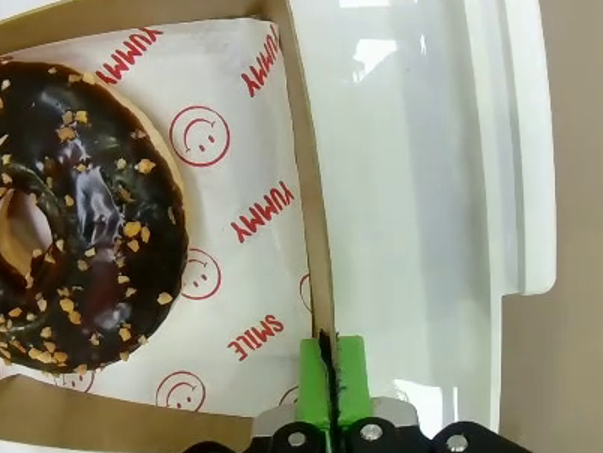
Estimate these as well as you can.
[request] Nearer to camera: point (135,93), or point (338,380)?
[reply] Point (338,380)
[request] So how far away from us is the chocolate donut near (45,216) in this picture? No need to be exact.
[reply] 6 inches
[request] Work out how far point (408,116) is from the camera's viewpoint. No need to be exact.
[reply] 6 inches
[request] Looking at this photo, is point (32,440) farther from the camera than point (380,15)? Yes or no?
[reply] Yes
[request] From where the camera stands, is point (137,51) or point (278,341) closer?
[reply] Point (137,51)
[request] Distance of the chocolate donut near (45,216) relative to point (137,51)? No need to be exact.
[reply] 2 inches
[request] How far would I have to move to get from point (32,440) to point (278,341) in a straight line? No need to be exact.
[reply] 4 inches
